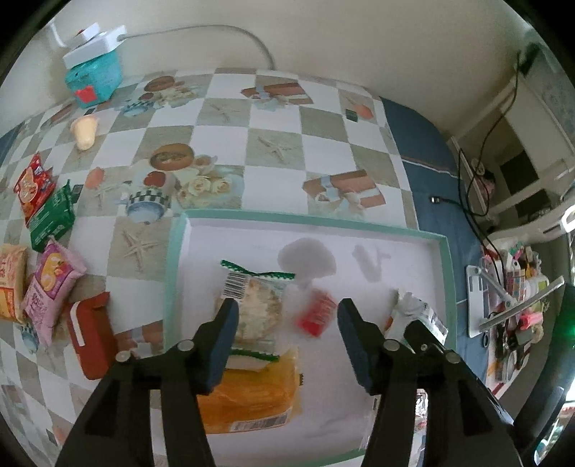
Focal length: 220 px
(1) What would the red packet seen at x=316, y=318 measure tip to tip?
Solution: 1.6 inches
